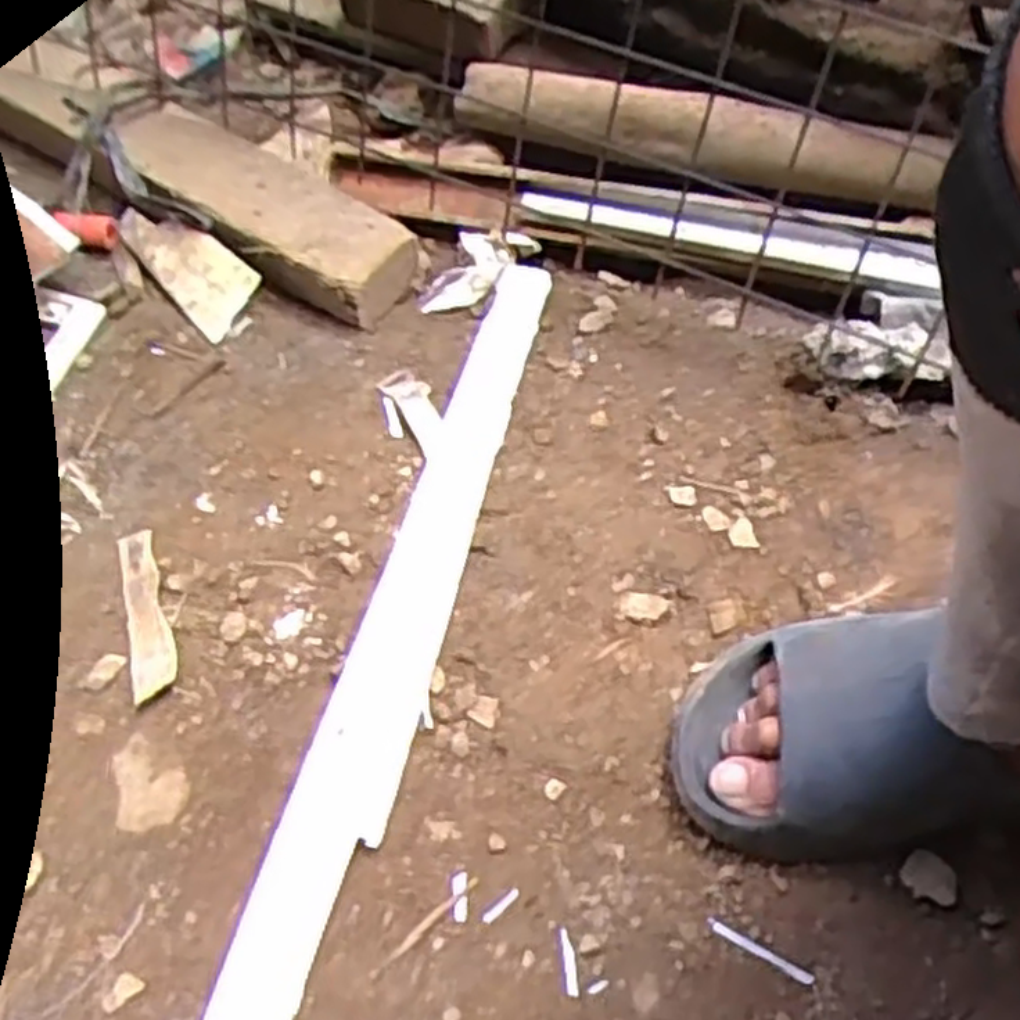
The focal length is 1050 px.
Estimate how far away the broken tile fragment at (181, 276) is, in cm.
71.9
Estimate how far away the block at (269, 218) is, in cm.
72.7
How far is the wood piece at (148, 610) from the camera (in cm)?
59.6
